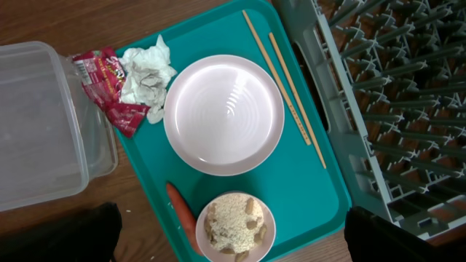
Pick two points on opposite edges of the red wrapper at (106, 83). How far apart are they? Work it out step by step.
Physical size ≈ 12.3 cm
Opposite edges: (87, 53), (135, 129)
Size in the image = √((135 − 87)² + (129 − 53)²) = 90 px
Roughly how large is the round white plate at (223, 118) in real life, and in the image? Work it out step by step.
Physical size ≈ 18.5 cm
Opposite edges: (223, 55), (223, 175)
Size in the image = 175 − 55 = 120 px
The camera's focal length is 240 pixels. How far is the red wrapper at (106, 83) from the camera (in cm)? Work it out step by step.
Depth = focal length × physical size / size in the image = 240 × 12.3 / 90 = 32.8 cm
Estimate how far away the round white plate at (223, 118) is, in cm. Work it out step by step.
Depth = focal length × physical size / size in the image = 240 × 18.5 / 120 = 37.0 cm
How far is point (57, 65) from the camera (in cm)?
27.0
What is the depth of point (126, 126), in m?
0.346
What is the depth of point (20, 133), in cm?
37.3
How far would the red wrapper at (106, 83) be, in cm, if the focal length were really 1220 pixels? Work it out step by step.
Depth = focal length × physical size / size in the image = 1220 × 12.3 / 90 = 166.7 cm
